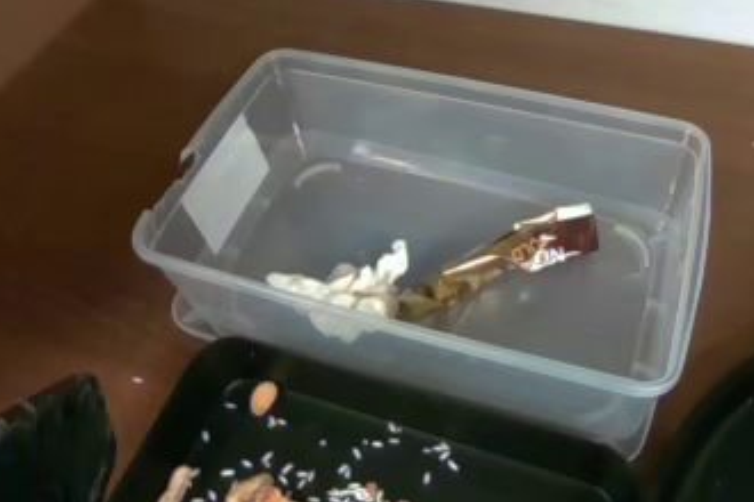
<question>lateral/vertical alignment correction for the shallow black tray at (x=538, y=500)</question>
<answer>Right: 3.5 cm, down: 28.9 cm.</answer>
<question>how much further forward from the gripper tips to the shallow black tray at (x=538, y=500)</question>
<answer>Around 21.6 cm.</answer>
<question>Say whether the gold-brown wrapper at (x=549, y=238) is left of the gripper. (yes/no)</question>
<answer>No.</answer>
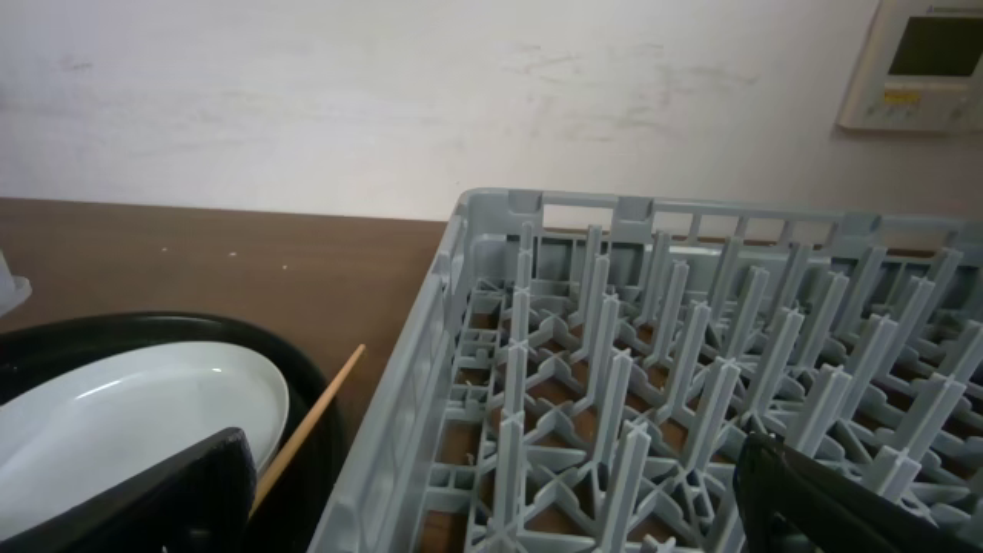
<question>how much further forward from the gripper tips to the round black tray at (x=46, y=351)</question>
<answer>Around 24.2 cm.</answer>
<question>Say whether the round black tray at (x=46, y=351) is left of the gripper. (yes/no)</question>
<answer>Yes.</answer>
